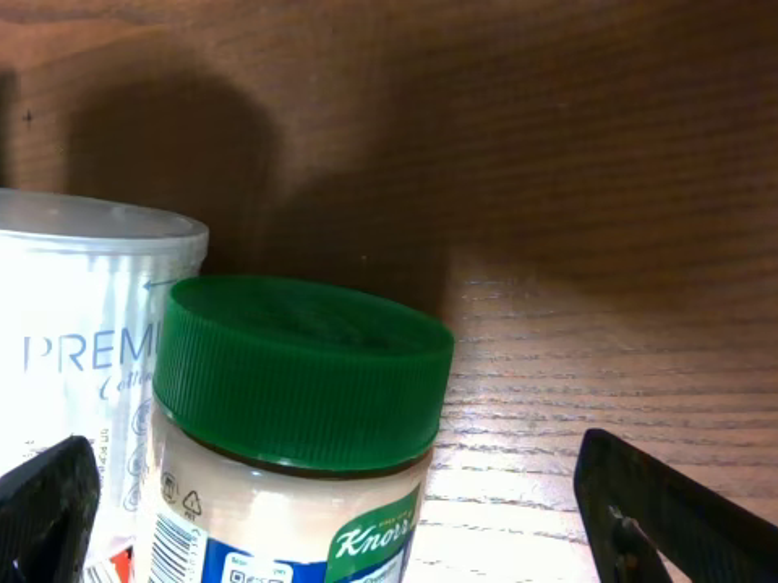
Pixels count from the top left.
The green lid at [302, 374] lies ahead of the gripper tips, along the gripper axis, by 6 mm.
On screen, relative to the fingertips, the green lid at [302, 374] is higher.
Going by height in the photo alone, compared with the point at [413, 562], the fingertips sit higher.
